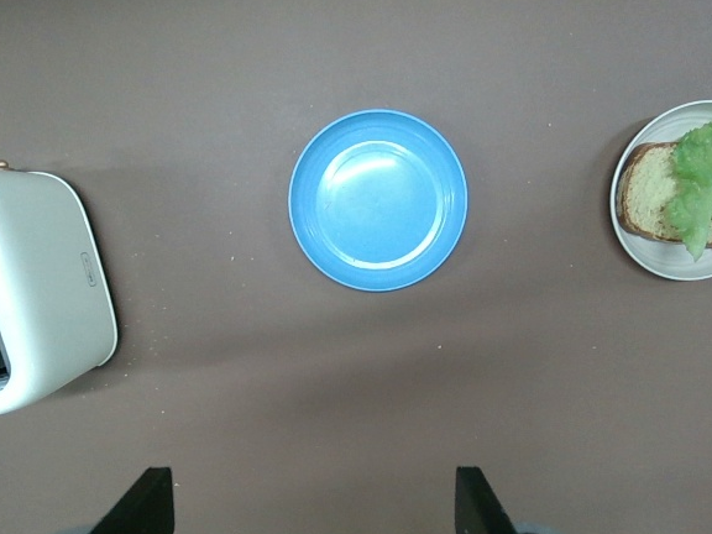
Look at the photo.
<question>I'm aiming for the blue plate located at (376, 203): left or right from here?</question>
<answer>Right.</answer>
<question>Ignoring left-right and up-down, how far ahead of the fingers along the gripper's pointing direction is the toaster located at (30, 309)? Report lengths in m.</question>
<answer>About 0.260 meters.</answer>
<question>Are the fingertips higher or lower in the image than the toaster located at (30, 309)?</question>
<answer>Lower.</answer>
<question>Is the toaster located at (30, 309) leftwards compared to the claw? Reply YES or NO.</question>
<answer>YES.</answer>
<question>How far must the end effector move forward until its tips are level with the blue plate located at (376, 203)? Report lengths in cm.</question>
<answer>About 39.7 centimeters.</answer>
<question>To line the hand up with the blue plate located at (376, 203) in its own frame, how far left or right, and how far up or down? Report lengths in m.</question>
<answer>Right: 0.044 meters, up: 0.133 meters.</answer>
